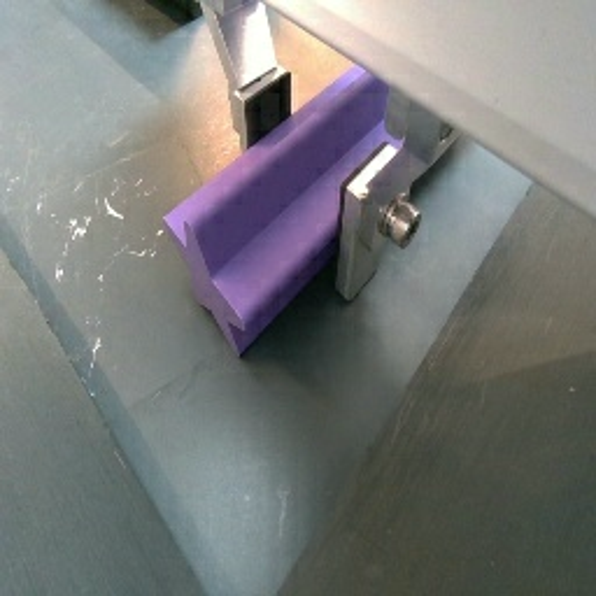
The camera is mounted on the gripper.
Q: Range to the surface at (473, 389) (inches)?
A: roughly 3.7 in
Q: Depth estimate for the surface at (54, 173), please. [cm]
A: roughly 17.2 cm
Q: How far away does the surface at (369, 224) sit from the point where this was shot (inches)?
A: roughly 4.6 in
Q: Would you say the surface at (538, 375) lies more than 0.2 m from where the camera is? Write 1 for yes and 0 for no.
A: 0
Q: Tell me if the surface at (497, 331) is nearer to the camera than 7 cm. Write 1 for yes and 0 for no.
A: 0
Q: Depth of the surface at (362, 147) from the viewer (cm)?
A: roughly 14.7 cm
